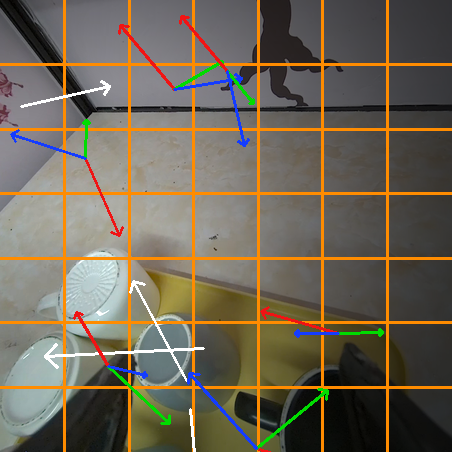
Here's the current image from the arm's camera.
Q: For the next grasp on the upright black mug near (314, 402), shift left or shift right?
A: right
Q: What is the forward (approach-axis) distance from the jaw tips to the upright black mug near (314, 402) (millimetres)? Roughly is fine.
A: 37
